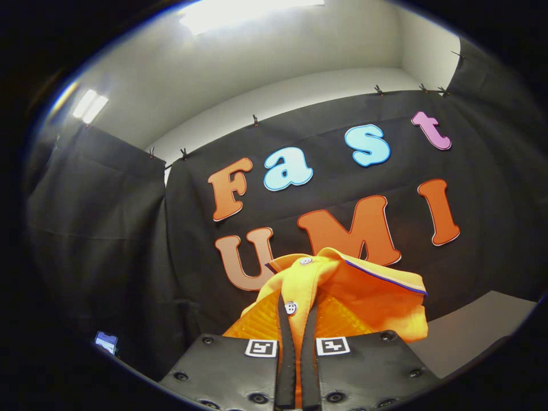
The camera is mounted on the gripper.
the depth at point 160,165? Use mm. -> Maybe 817 millimetres.
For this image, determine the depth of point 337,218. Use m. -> Around 0.479 metres.
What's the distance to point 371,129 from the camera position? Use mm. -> Roughly 497 millimetres.
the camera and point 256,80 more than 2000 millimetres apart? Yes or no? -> No.
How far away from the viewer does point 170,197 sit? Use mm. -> 778 millimetres or so.
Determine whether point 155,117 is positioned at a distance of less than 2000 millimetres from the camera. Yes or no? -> Yes.
